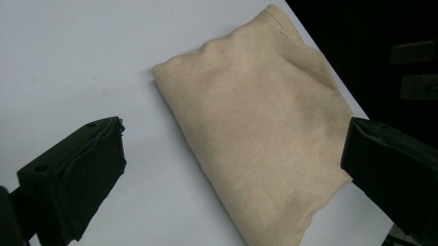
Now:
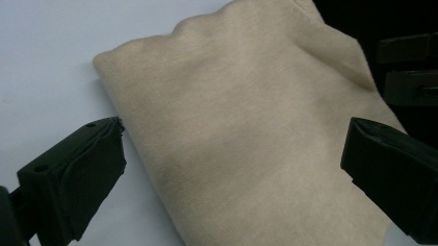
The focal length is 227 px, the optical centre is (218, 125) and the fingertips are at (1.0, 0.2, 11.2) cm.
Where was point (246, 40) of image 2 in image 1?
[247, 54]
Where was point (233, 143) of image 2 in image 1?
[237, 120]
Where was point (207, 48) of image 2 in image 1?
[222, 61]
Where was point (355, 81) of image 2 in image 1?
[323, 82]
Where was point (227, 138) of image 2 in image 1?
[234, 116]
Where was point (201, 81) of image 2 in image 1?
[218, 82]
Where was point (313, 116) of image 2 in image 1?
[292, 106]
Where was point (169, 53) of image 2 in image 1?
[198, 65]
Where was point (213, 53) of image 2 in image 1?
[226, 64]
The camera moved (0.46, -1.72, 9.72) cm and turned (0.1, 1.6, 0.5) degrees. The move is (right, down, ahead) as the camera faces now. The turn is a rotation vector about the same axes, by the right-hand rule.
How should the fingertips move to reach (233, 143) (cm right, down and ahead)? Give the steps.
Match in image 1: (237, 120)
Lens distortion: small
With the camera's turn undone = (237, 120) rotated by (-0.1, -1.6, -0.5) degrees = (231, 120)
Parallax in y = 120 - 143 = -23 px
Pixels from centre = 120 - 125 = -5 px
Depth = (focal length * move down - pixels from centre * move ahead) / parallax = (227 * (-1.72) - (-5) * 9.72) / (-23) = (-390.44 - (-48.6)) / (-23) = -341.84 / (-23) = 14.9 cm
Right of the camera = (x - centre x) * depth / focal length = (233 - 218) * 14.9 / 227 = 1.0 cm
Down from the camera = (y - centre y) * depth / focal length = (143 - 125) * 14.9 / 227 = 1.2 cm
From the fingertips = (right, down, depth) - fingertips = (1.0, 1.2, 14.9) - (1.0, 0.2, 11.2) = (0.0, 1.0, 3.7) cm
Would closing now pinch that exact spot? no
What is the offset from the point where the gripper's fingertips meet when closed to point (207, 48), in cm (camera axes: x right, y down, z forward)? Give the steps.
Match in image 1: (222, 61)
Lens distortion: small
With the camera's turn undone = (222, 61) rotated by (-0.1, -1.6, -0.5) degrees = (215, 61)
Parallax in y = 61 - 48 = 13 px
Pixels from centre = 61 - 125 = -64 px
Depth = (focal length * move down - pixels from centre * move ahead) / parallax = (227 * (-1.72) - (-64) * 9.72) / 13 = (-390.44 - (-622.08)) / 13 = 231.64 / 13 = 17.8 cm
Right of the camera = (x - centre x) * depth / focal length = (207 - 218) * 17.8 / 227 = -0.9 cm
Down from the camera = (y - centre y) * depth / focal length = (48 - 125) * 17.8 / 227 = -6.0 cm
From the fingertips = (right, down, depth) - fingertips = (-0.9, -6.0, 17.8) - (1.0, 0.2, 11.2) = (-1.9, -6.2, 6.6) cm
Would closing now pinch that exact spot? no
